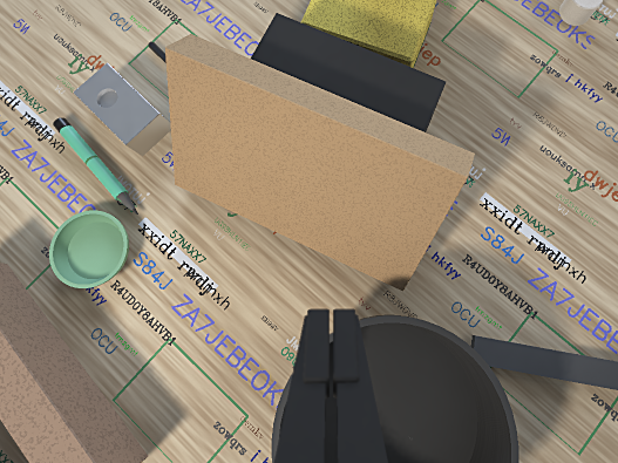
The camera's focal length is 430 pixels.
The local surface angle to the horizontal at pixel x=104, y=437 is 90°.
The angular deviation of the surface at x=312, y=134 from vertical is 35°.
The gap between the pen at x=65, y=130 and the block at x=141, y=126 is 2.0 centimetres.
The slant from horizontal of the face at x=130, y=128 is 0°.
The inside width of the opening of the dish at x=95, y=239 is 5.0 centimetres.
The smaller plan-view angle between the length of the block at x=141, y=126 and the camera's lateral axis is 44°.
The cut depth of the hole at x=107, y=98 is 0.4 centimetres.
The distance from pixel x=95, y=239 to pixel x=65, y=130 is 8.7 centimetres.
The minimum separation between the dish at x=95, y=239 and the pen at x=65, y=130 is 1.1 centimetres.
